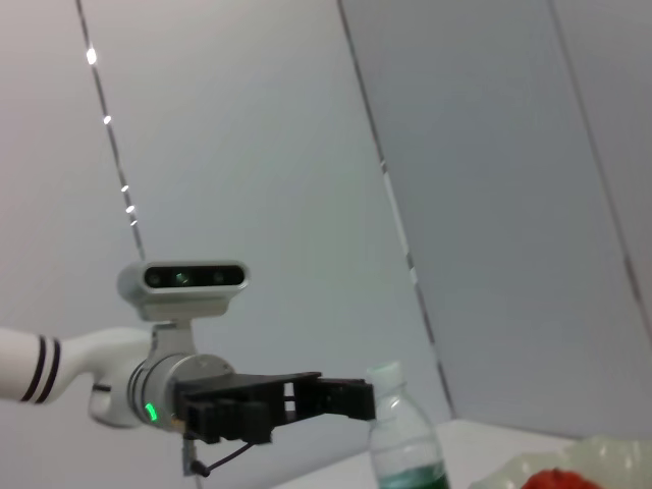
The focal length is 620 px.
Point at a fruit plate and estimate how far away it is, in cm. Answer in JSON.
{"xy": [614, 464], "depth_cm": 55.0}
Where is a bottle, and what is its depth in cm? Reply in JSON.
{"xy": [403, 443], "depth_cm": 50.8}
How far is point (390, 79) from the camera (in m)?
0.969
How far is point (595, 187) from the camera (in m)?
0.661
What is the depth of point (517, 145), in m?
0.752
